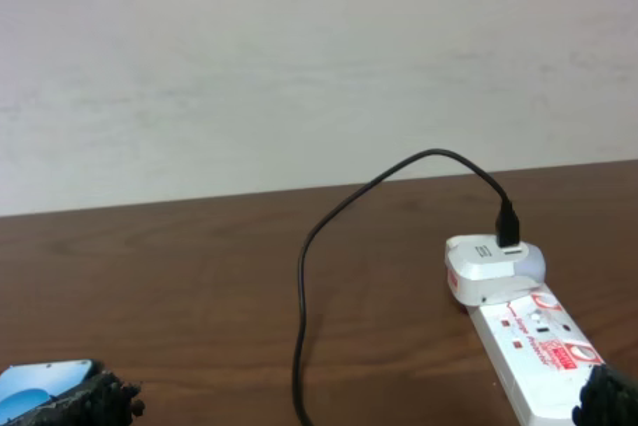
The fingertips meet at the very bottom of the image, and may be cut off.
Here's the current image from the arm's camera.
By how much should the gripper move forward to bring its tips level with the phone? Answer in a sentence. The fingertips would draw level with the phone after a forward move of 190 millimetres.
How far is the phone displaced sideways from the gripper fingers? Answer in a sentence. The horizontal offset in the image from the tool tip to the phone is 236 millimetres left.
